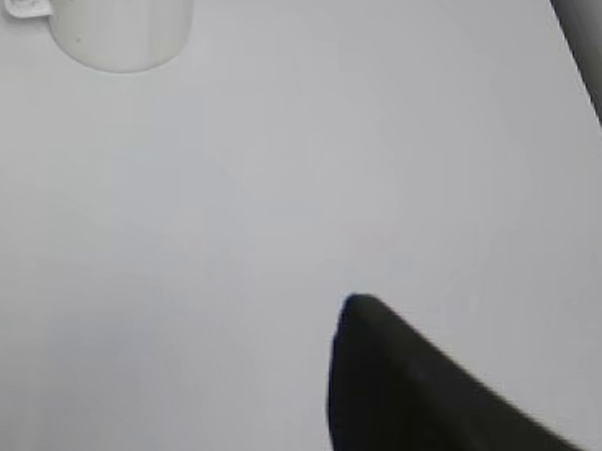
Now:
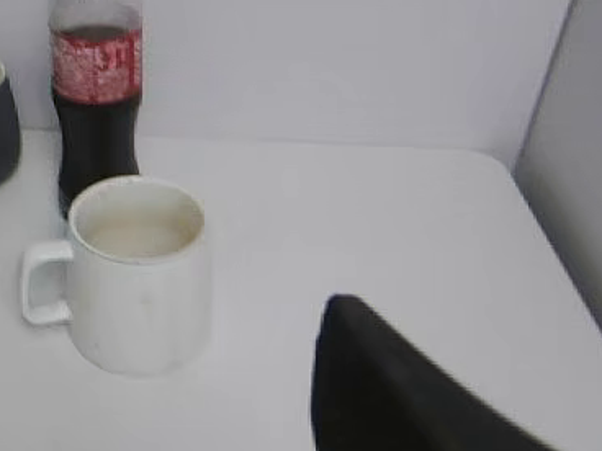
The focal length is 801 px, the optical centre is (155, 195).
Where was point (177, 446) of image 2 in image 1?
[155, 135]
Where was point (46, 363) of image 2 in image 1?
[29, 59]
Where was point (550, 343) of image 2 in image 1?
[521, 57]
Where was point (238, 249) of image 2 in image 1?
out of view
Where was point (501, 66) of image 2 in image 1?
out of view
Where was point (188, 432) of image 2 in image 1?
[166, 123]
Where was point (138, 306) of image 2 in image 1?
out of view
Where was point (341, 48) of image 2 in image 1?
out of view
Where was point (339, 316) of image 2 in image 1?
on the gripper
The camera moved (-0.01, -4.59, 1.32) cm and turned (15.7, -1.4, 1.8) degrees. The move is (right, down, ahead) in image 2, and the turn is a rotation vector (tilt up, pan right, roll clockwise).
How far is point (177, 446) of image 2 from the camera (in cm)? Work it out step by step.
Same point in image 1: (155, 135)
Lens distortion: small
With the camera's turn undone = (155, 135) rotated by (-15.7, 1.4, -1.8) degrees = (176, 356)
Shift in y = 356 - 446 = -90 px
Pixels from centre = 356 - 195 = 161 px
Depth = (focal length × move down - pixels from centre × move ahead) / shift = (801 × (-4.59) - 161 × 1.32) / (-90) = (-3676.59 - 212.52) / (-90) = -3889.11 / (-90) = 43.2 cm
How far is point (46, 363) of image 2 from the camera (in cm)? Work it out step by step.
Same point in image 1: (29, 59)
Lens distortion: small
With the camera's turn undone = (29, 59) rotated by (-15.7, 1.4, -1.8) degrees = (49, 284)
Shift in y = 284 - 363 = -79 px
Pixels from centre = 284 - 195 = 89 px
Depth = (focal length × move down - pixels from centre × move ahead) / shift = (801 × (-4.59) - 89 × 1.32) / (-79) = (-3676.59 - 117.48) / (-79) = -3794.07 / (-79) = 48.0 cm
